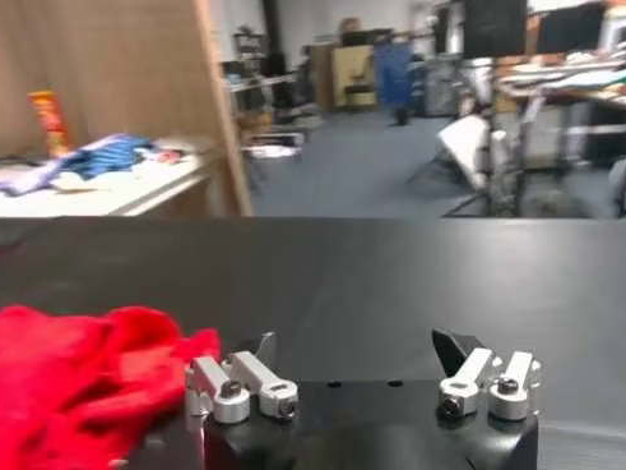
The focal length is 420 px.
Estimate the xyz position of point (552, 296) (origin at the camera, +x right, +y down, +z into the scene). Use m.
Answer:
(0.224, 0.058, 0.377)

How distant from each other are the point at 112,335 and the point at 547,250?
0.441 meters

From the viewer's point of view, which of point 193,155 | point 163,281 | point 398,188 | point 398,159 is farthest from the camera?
point 398,159

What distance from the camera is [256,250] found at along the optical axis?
21.73 inches

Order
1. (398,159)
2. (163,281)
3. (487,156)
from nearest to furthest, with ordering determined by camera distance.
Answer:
(163,281)
(487,156)
(398,159)

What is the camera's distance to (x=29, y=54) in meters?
1.769

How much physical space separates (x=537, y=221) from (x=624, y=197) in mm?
1877

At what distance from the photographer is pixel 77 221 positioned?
75.3 centimetres

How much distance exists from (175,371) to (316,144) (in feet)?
16.062

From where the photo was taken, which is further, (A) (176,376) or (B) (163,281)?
(B) (163,281)

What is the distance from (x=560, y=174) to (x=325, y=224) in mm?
3106

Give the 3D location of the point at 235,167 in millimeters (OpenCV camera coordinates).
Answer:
(-204, -177, 1126)

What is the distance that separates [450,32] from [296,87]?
3863 millimetres

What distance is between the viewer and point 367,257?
1.629 ft

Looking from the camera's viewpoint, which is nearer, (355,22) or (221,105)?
(221,105)

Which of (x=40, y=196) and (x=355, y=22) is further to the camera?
(x=355, y=22)

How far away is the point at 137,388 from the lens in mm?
296

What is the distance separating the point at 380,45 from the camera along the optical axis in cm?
676.7

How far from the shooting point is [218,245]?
0.585 metres

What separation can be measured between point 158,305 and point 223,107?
28.65 inches

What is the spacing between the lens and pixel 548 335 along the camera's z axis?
332 millimetres

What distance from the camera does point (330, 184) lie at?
3.567 m

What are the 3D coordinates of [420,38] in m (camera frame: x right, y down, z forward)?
(1.740, -3.169, 6.726)
